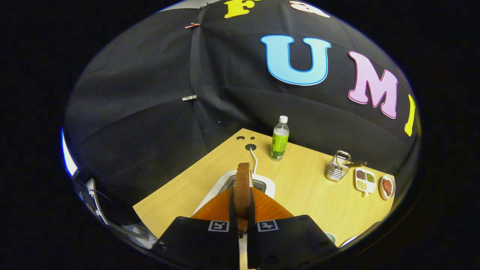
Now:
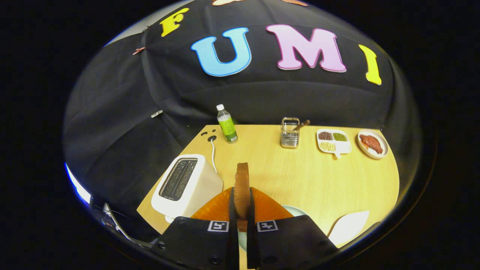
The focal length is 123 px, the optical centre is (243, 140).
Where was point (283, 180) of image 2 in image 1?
[323, 212]
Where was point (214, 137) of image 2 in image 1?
[253, 146]
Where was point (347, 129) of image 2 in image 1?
[375, 171]
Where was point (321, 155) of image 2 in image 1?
[355, 192]
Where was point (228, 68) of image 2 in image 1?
[298, 77]
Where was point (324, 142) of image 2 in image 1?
[360, 181]
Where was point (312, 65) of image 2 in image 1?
[375, 104]
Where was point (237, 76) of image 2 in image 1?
[302, 89]
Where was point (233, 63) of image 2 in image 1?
[306, 74]
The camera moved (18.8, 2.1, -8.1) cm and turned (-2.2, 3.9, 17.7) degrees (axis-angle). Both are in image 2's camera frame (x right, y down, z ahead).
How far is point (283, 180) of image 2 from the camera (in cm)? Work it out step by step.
Same point in image 1: (323, 212)
Lens distortion: too large to triangulate
Depth ≈ 38.6 cm
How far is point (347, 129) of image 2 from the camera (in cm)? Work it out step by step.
Same point in image 1: (375, 171)
Lens distortion: too large to triangulate
Depth ≈ 50.1 cm
